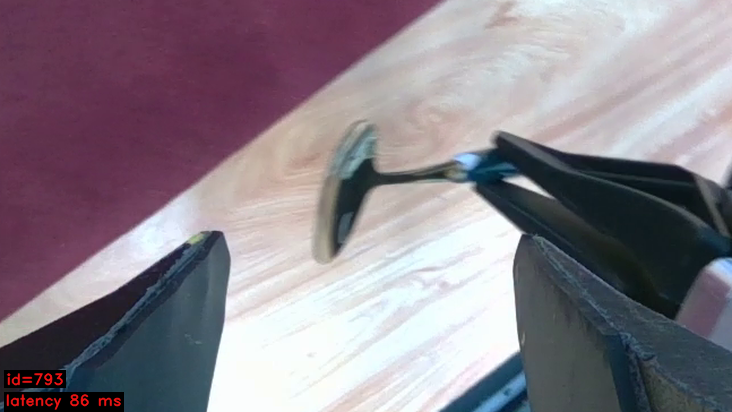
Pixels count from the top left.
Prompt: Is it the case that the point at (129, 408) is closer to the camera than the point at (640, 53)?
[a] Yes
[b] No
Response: [a] Yes

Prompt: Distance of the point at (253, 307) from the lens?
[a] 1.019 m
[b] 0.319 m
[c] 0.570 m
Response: [b] 0.319 m

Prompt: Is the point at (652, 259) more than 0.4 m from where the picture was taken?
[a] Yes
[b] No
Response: [b] No

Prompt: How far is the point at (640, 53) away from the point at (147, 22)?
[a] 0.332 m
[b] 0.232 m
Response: [a] 0.332 m

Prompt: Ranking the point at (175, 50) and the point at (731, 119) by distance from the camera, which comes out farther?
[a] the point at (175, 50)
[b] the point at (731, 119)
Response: [b] the point at (731, 119)

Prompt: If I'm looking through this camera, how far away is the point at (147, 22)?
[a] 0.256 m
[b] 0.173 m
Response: [a] 0.256 m

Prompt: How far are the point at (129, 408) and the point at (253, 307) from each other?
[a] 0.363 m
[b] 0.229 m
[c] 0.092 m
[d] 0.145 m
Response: [b] 0.229 m

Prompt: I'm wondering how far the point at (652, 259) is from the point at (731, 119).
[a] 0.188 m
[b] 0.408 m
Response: [b] 0.408 m

